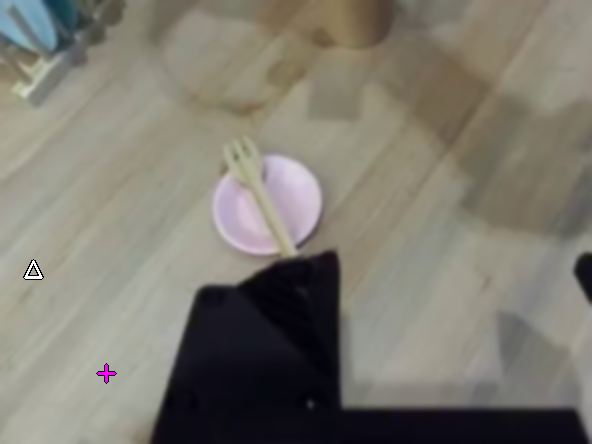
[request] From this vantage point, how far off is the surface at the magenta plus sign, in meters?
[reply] 0.356
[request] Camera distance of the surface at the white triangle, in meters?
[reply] 0.393
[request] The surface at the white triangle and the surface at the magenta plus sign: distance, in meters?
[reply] 0.099
